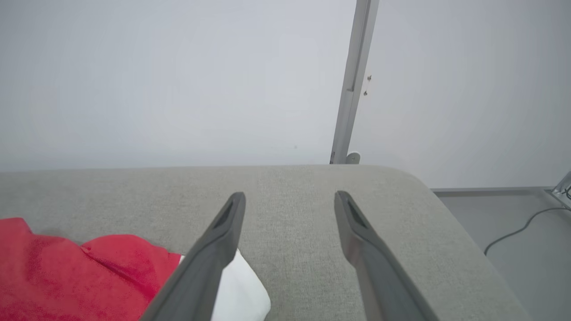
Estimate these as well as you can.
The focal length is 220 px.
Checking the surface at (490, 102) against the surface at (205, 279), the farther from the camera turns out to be the surface at (490, 102).
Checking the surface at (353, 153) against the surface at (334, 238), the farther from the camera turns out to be the surface at (353, 153).
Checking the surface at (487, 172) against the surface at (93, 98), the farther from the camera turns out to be the surface at (487, 172).
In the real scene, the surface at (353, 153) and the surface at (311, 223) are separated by 0.393 m, point to point.
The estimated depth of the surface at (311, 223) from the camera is 0.309 m.
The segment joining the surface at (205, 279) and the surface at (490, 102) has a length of 0.813 m.
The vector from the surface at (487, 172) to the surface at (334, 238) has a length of 0.783 m.
